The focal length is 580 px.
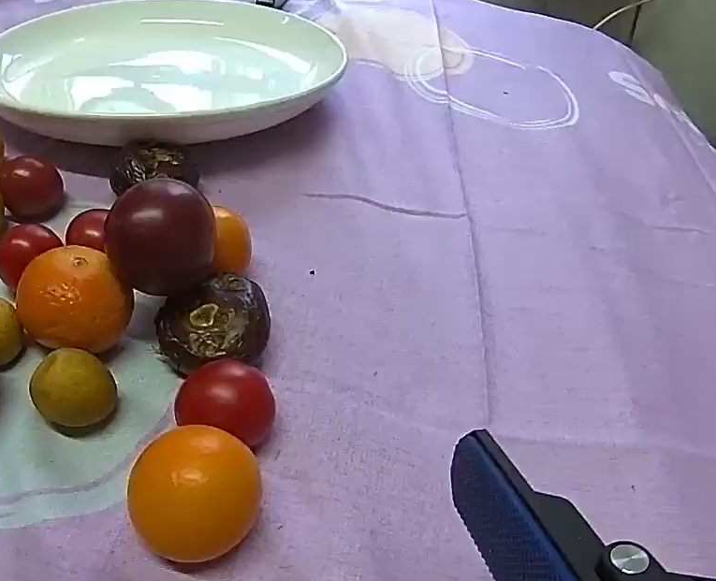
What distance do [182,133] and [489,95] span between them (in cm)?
26.0

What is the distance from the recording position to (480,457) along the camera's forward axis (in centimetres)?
10.7

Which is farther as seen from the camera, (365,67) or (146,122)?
(365,67)

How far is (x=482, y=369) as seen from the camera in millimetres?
228

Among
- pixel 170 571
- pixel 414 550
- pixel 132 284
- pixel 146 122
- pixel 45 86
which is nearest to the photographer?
pixel 170 571

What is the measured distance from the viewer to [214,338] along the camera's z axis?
0.192m

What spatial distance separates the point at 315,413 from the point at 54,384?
0.089m

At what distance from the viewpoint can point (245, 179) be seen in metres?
0.296

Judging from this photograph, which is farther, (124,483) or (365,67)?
(365,67)

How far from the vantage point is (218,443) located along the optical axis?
0.146 meters

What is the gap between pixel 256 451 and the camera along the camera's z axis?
182mm

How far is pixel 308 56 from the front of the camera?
394 millimetres

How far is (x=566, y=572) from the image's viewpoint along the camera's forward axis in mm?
76

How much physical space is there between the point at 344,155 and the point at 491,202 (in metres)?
0.090

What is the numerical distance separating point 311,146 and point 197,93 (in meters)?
0.087

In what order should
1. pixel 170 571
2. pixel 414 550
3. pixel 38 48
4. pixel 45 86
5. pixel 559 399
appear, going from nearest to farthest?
pixel 170 571 < pixel 414 550 < pixel 559 399 < pixel 45 86 < pixel 38 48

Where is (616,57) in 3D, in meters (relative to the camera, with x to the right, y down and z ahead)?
(0.310, -0.256, 0.579)

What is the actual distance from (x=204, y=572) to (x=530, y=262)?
0.213 m

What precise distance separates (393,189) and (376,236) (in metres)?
0.046

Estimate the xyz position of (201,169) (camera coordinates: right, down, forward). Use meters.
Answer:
(-0.082, -0.065, 0.295)

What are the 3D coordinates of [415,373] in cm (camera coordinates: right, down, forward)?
(2.3, 3.2, 22.1)

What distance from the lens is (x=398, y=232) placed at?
28.7cm

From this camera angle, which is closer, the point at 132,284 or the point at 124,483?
the point at 124,483
